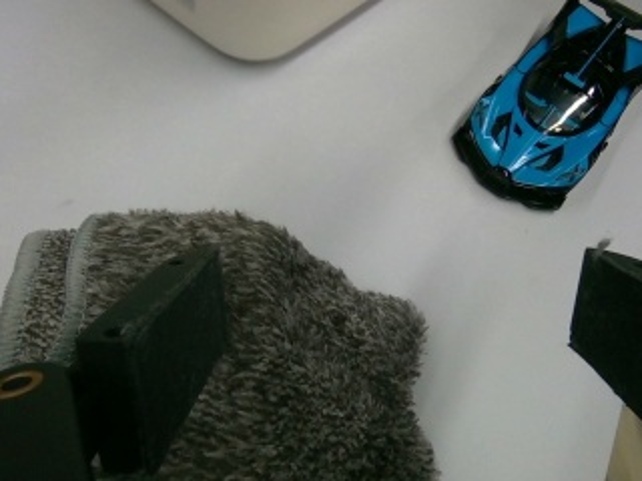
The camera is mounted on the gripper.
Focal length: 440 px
In this image, the depth of the surface at (205, 91) is roughly ten inches.
As far as I can tell, the surface at (444, 187) is nine inches from the camera.
With the surface at (199, 433) set to zero depth, the surface at (15, 223) sits at three inches.
How much farther the surface at (51, 219) is than the surface at (47, 343) from the camera: three inches.
A string stretched from the surface at (199, 433) to the surface at (15, 223) would measure six inches.
The surface at (239, 307) is at a depth of five inches.
